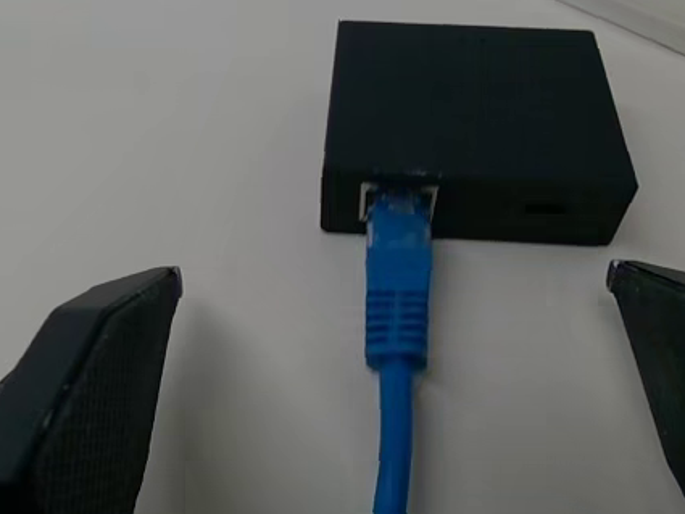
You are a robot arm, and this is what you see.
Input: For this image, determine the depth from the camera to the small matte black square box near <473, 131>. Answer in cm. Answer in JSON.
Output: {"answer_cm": 11.6}
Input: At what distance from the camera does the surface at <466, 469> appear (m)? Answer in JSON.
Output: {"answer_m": 0.095}
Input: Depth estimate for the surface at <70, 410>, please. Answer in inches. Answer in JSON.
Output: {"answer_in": 2.5}
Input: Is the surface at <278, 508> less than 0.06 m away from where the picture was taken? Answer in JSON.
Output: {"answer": false}
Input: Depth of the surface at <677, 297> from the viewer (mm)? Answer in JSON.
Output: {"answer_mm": 83}
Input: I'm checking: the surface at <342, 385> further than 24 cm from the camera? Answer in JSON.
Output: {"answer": false}
